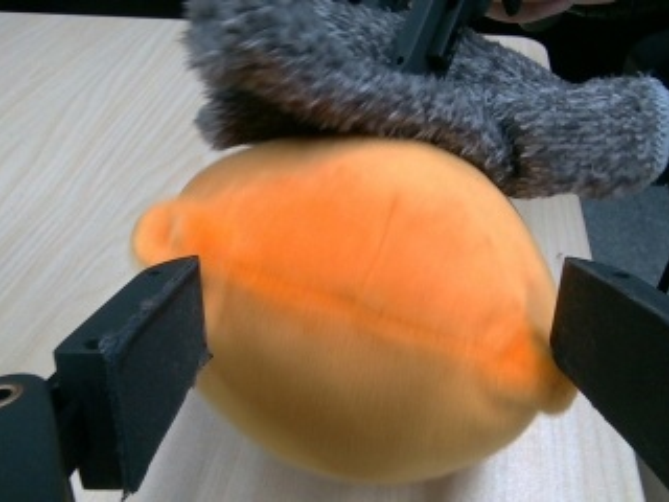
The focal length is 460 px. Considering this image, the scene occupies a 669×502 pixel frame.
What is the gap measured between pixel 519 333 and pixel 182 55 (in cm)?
40.3

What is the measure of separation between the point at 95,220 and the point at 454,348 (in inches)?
9.33

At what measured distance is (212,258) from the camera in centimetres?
9.5

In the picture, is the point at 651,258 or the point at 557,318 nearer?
the point at 557,318

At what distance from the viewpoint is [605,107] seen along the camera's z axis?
126 mm

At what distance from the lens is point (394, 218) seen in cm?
10.7

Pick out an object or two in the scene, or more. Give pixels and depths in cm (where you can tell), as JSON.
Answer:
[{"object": "sock", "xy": [394, 76]}, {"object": "plush", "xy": [366, 314], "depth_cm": 10.4}]

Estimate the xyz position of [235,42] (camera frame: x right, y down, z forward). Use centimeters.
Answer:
(-2.3, -4.8, 10.4)

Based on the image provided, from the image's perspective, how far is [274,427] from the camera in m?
0.100

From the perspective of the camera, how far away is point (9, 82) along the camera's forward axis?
0.385m

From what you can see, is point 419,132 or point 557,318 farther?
point 419,132

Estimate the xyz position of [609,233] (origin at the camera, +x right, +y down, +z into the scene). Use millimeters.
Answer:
(687, -44, 1120)

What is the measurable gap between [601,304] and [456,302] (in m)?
0.029

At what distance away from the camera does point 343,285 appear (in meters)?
0.103

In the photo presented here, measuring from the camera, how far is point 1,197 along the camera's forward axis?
283 millimetres

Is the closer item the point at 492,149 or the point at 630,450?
the point at 492,149

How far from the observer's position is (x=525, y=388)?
9.2 cm

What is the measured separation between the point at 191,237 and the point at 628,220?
1310 millimetres
